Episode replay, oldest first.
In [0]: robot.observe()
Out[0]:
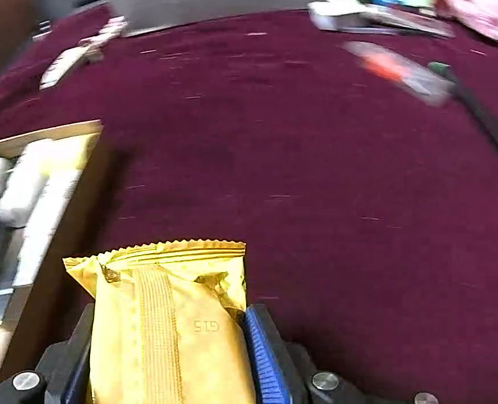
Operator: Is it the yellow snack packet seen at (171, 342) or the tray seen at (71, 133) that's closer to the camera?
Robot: the yellow snack packet
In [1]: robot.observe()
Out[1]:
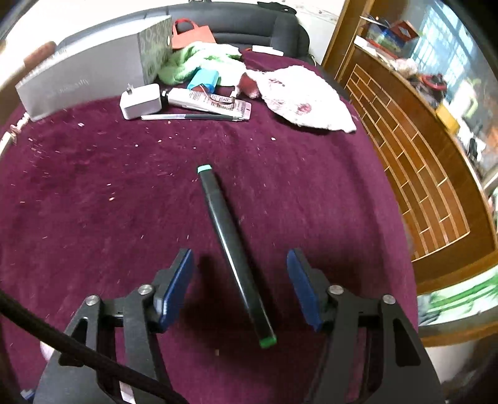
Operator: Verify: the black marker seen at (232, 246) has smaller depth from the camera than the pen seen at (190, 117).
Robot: yes
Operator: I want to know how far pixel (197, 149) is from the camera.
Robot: approx. 7.1 inches
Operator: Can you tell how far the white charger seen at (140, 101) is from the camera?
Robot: approx. 7.0 inches
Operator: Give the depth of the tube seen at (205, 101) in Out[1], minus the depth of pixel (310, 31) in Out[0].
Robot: -6.4 inches
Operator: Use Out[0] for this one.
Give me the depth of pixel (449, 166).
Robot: approx. 8.9 inches
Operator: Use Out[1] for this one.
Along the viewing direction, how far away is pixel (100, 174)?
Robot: approx. 6.0 inches
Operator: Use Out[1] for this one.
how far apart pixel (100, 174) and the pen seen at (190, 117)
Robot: approx. 4.6 inches
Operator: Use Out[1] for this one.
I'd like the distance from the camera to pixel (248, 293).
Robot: approx. 4.6 inches
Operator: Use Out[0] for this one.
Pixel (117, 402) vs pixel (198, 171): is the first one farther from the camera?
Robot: no
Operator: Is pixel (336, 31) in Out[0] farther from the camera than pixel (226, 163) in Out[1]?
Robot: yes
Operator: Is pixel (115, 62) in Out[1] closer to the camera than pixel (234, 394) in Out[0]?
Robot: no
